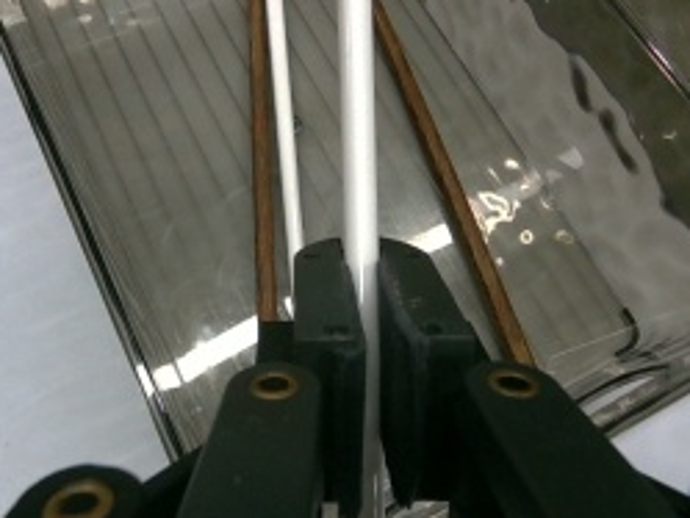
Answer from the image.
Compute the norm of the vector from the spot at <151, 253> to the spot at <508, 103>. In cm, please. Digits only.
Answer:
14.2
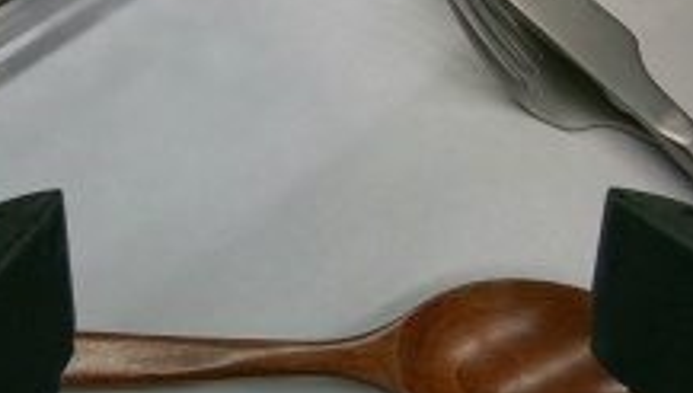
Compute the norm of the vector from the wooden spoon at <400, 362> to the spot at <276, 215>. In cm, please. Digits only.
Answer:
5.4
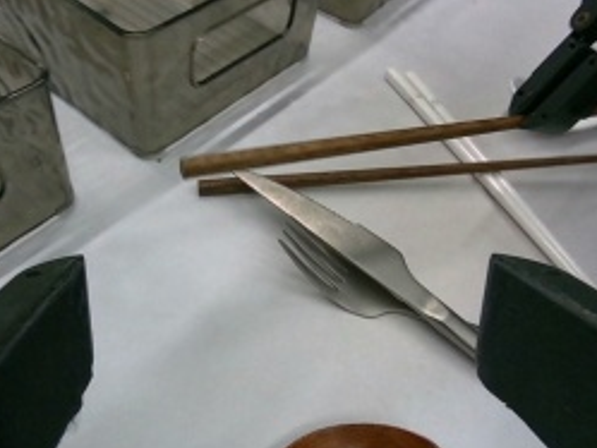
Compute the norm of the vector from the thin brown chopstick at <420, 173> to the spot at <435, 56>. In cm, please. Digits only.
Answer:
12.8
